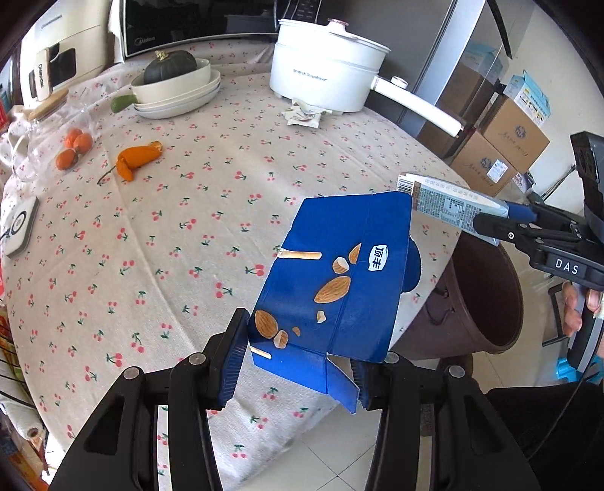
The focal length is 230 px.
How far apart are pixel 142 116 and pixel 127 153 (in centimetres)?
17.2

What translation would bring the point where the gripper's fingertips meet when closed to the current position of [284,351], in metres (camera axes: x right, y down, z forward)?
(-0.005, 0.007, -0.037)

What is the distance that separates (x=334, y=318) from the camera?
0.295 feet

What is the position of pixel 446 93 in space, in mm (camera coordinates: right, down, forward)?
(407, -434, 408)

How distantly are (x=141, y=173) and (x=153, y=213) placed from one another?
78 mm

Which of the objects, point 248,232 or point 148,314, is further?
point 248,232

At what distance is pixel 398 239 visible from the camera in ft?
0.314

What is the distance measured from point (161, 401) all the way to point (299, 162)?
11.51 inches

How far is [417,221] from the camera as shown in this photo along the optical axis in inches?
10.67

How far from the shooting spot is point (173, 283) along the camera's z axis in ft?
0.605

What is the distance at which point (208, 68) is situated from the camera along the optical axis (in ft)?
0.956

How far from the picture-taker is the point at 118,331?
0.490ft

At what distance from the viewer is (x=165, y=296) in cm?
17.7

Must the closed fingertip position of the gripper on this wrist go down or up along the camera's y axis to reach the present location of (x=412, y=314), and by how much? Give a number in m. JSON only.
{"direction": "down", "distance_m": 0.025}

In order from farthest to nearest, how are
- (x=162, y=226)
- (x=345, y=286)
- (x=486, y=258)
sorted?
(x=486, y=258) → (x=162, y=226) → (x=345, y=286)

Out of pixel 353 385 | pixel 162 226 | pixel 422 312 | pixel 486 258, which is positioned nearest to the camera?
pixel 353 385

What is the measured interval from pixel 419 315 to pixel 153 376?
0.399m

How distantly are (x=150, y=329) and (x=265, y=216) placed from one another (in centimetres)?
15.7

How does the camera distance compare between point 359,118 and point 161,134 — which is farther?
point 359,118

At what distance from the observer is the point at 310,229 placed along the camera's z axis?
0.394ft

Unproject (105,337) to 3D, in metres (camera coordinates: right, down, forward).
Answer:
(-0.168, 0.073, 0.143)

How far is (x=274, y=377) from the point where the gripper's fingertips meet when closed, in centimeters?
7.1

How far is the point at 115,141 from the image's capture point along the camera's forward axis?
0.862 ft

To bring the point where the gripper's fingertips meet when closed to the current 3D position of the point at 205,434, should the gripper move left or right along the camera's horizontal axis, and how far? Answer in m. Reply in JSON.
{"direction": "left", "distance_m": 0.026}

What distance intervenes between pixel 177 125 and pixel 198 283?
286mm

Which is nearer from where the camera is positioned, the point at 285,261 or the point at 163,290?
the point at 285,261

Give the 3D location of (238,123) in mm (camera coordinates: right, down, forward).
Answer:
(-90, -209, 320)
